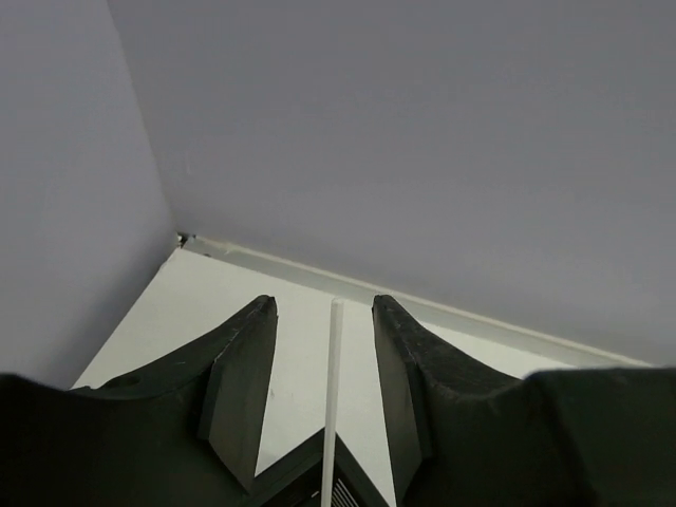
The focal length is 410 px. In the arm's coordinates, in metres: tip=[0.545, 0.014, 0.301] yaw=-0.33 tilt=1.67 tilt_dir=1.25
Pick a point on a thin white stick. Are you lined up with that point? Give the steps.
Thin white stick: pixel (332, 432)
Going straight down, the gripper lands at: (302, 453)
Error right in the picture: about 0.017 m
Error up in the picture: about 0.009 m
Picture right, in the arm's axes = (cos(yaw), sin(yaw)) = (cos(-0.33), sin(-0.33)) = (0.946, -0.324)
Picture up, in the arm's axes = (-sin(yaw), cos(yaw)) = (0.324, 0.946)
Move = error right * picture right + error up * picture up = 0.017 * (0.946, -0.324) + 0.009 * (0.324, 0.946) = (0.019, 0.003) m
Goal = tip + move = (0.545, 0.014) + (0.019, 0.003) = (0.564, 0.017) m
Length of the move = sqrt(0.019^2 + 0.003^2) = 0.019 m
Lined up (within 0.02 m)? 0.019 < 0.02, so yes
